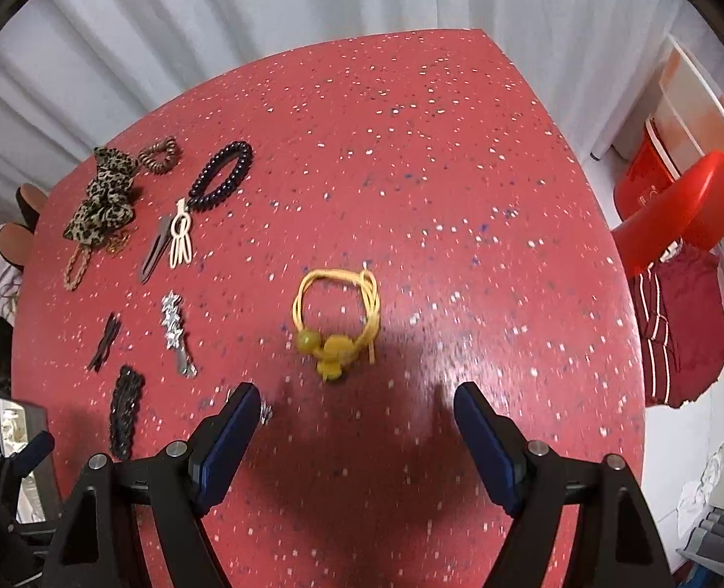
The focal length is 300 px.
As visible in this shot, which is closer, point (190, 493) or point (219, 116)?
point (190, 493)

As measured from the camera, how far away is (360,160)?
0.193 meters

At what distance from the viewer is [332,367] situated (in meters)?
0.146

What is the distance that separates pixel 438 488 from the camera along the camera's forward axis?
0.423ft

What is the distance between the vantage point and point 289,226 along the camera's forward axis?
0.606 feet

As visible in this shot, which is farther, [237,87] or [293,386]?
[237,87]

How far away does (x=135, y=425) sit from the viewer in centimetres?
16.2

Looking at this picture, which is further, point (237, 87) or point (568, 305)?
point (237, 87)

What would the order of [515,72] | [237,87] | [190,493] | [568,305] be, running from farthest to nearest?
1. [237,87]
2. [515,72]
3. [568,305]
4. [190,493]

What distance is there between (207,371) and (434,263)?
0.495 feet

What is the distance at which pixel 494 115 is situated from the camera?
0.193 metres

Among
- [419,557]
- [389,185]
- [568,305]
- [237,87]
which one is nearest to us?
[419,557]

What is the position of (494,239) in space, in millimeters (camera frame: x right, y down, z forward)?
(79, -33, 165)

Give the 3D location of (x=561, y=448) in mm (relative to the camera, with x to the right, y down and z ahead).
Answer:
(111, 84, 124)

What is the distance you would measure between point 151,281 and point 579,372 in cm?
29.8

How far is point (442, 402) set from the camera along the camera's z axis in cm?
14.3

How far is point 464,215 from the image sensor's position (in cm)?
17.1

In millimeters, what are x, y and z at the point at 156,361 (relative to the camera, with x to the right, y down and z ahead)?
(-144, 46, 173)

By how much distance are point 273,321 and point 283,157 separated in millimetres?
124

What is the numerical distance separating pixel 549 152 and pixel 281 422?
0.846 ft

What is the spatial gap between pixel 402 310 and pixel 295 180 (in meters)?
0.116

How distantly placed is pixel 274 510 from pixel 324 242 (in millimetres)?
163

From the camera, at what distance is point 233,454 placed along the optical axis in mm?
81
